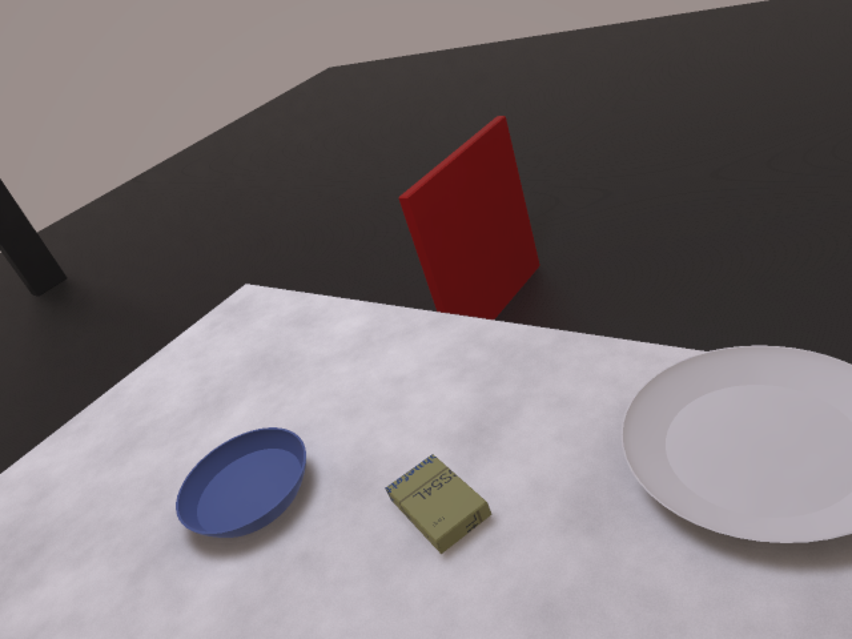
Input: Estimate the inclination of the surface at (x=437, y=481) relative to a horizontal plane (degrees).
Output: 0 degrees
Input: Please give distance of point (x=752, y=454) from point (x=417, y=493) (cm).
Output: 19.9 centimeters
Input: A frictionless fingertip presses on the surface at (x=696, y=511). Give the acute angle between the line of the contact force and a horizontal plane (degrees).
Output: 63 degrees
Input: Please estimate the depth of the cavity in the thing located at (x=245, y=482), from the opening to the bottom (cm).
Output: 1.4 centimeters
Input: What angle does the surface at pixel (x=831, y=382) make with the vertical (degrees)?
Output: 65 degrees
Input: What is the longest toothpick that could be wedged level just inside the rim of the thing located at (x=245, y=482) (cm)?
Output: 9.4 centimeters
